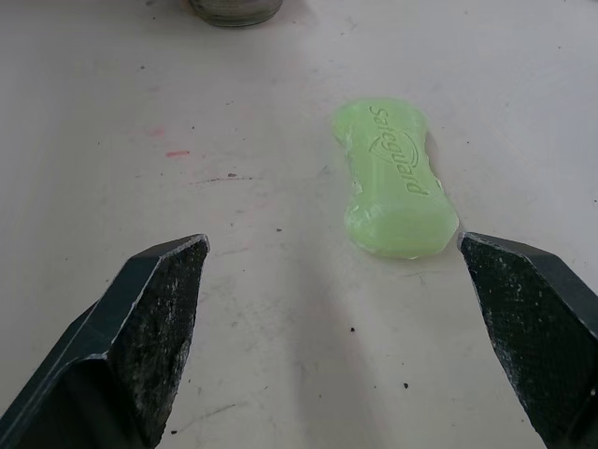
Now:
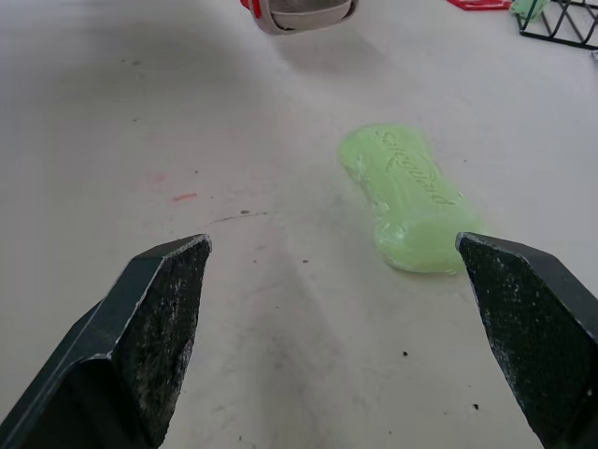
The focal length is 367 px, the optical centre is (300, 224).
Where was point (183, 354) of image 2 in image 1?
on the gripper
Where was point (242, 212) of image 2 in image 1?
[229, 175]
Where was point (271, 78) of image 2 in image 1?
[286, 26]
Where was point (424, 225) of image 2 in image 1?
[391, 213]
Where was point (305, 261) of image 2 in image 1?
[278, 230]
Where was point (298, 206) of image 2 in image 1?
[283, 173]
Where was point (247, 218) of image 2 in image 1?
[233, 181]
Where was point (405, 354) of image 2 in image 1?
[352, 330]
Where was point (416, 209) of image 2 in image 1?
[387, 195]
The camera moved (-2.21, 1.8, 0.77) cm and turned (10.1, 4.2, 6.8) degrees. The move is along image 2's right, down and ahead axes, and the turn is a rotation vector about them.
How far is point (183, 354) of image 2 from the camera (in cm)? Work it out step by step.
Match in image 1: it moves with the camera, so can't triangulate
Depth by eye ~ 8.0 cm
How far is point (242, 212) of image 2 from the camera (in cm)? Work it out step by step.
Match in image 1: (229, 175)
Lens distortion: small
Corrected for the turn = (229, 175) rotated by (-10.1, -4.2, -6.8) degrees = (200, 250)
Disparity in x = 200 - 242 = -42 px
Pixels from centre = 200 - 300 = -100 px
Depth = (focal length * move right - pixels from centre * move ahead) / disparity = (367 * (-2.21) - (-100) * 0.77) / (-42) = (-811.07 - (-77)) / (-42) = -734.07 / (-42) = 17.5 cm
